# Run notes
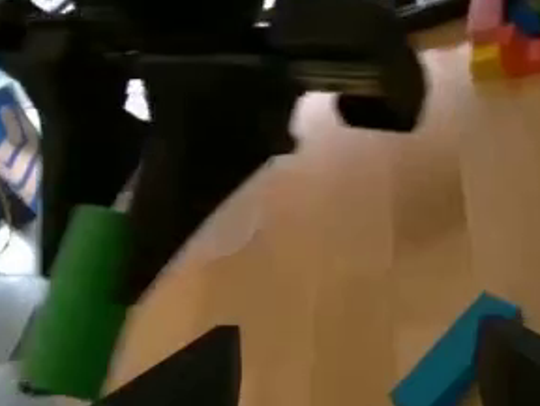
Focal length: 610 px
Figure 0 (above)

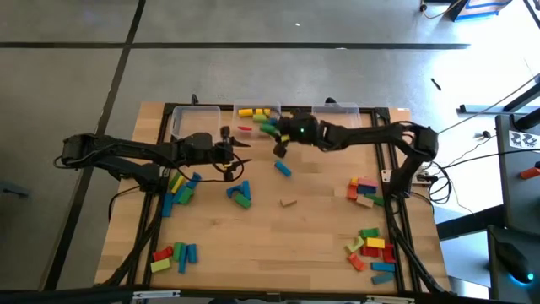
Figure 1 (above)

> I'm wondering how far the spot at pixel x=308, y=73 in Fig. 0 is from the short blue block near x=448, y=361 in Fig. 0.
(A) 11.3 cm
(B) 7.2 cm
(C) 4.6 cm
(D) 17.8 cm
(D)
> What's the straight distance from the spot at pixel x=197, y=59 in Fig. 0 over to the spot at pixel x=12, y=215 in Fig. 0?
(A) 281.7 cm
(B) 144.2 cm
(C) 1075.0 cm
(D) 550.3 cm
(A)
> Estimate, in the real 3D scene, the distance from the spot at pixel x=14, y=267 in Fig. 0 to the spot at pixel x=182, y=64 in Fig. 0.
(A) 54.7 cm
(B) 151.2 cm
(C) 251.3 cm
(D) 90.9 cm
(C)
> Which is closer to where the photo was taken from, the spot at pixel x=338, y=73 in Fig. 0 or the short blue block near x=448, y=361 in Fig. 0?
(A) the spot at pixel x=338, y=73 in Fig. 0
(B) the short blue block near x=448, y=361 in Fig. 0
(A)
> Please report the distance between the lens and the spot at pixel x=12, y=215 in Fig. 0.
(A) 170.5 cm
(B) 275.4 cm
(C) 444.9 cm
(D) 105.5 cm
(B)
